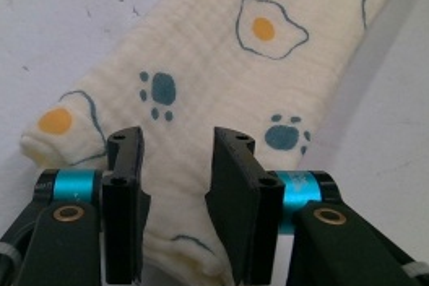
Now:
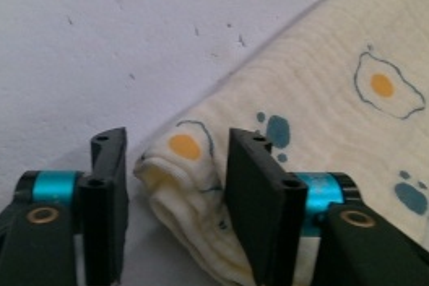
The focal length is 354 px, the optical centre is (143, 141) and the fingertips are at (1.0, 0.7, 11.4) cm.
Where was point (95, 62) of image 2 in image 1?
out of view
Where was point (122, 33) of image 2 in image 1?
[15, 32]
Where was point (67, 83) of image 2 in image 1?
out of view
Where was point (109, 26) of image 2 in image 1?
[2, 29]
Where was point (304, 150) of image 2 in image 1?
[188, 105]
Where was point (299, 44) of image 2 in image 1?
out of view
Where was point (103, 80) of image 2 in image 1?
out of view
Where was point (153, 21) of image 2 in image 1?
[44, 14]
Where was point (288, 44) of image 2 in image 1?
out of view
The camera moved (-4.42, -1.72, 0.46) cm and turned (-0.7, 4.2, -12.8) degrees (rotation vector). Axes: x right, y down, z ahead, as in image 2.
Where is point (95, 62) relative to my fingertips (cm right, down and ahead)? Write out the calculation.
In image 1: out of view, so can't triangulate
Depth ≈ 12.9 cm
Right of the camera = (x - centre x) × depth / focal length = (95 - 143) × 12.9 / 354 = -1.7 cm
Down from the camera = (y - centre y) × depth / focal length = (62 - 141) × 12.9 / 354 = -2.9 cm
Offset = (right, down, depth) - fingertips = (-1.7, -2.9, 12.9) - (1.0, 0.7, 11.4) = (-2.7, -3.6, 1.5) cm
Between the fingers? no
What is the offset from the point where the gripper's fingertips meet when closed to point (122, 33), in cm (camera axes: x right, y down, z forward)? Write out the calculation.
In image 1: (15, 32)
Lens distortion: small
Without the rotation = (15, 32) rotated by (0.7, -4.2, 12.8) degrees = (13, -5)
Parallax in x = 13 - 122 = -109 px
Pixels from centre = 13 - 143 = -130 px
Depth = (focal length × move right - pixels from centre × move ahead) / parallax = (354 × (-4.42) - (-130) × 0.46) / (-109) = (-1564.68 - (-59.8)) / (-109) = -1504.88 / (-109) = 13.8 cm
Right of the camera = (x - centre x) × depth / focal length = (122 - 143) × 13.8 / 354 = -0.8 cm
Down from the camera = (y - centre y) × depth / focal length = (33 - 141) × 13.8 / 354 = -4.2 cm
Offset = (right, down, depth) - fingertips = (-0.8, -4.2, 13.8) - (1.0, 0.7, 11.4) = (-1.8, -4.9, 2.4) cm
Between the fingers? no
